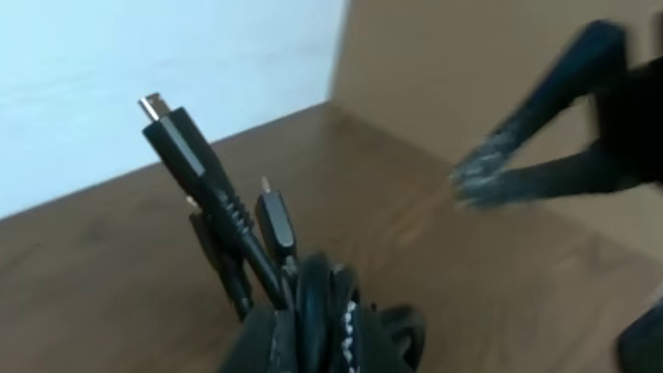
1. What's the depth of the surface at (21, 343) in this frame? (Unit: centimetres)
51.2 centimetres
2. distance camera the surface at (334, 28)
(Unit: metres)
1.015 metres
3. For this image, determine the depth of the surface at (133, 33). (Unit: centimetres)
67.0 centimetres
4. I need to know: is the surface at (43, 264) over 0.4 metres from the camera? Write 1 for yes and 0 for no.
1
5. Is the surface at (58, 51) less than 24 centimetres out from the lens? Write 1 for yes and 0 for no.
0
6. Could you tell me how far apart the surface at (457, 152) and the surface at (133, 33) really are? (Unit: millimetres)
571 millimetres
